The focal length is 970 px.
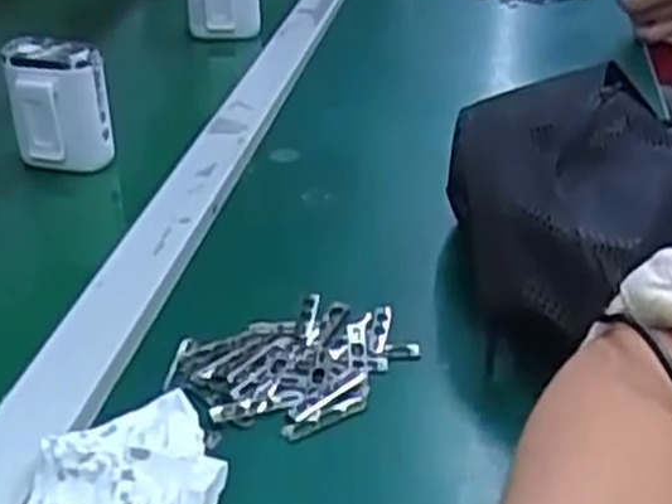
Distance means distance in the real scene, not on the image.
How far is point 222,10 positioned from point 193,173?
31.6 cm

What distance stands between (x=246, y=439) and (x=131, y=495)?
0.062 meters

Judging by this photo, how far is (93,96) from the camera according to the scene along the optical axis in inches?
26.27

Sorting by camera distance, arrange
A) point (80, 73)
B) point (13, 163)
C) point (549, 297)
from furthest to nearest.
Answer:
point (13, 163), point (80, 73), point (549, 297)

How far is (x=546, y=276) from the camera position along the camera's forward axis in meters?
0.434

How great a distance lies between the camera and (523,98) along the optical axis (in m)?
0.558

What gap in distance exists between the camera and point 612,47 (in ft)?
3.046

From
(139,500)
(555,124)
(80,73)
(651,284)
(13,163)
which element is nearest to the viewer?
(651,284)

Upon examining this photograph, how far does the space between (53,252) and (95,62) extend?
0.429 ft

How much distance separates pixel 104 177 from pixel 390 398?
13.14 inches

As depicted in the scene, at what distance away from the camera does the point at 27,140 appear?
0.674 m

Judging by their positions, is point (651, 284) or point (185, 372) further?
point (185, 372)

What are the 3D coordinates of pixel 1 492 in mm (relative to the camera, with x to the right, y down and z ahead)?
(-137, 99, 392)

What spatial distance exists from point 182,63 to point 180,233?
43.5cm

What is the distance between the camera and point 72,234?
0.654 metres

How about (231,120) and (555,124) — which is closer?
(555,124)

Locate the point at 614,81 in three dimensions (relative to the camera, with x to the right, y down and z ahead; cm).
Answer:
(16.0, -9.8, 56.5)

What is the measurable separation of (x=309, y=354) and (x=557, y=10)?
0.670 m

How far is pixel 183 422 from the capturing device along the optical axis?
0.416 m

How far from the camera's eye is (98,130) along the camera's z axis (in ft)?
2.220

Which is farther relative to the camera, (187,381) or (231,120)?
(231,120)

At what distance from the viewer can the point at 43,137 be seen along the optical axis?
2.197 feet

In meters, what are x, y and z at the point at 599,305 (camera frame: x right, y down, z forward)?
(0.115, 0.024, 0.428)
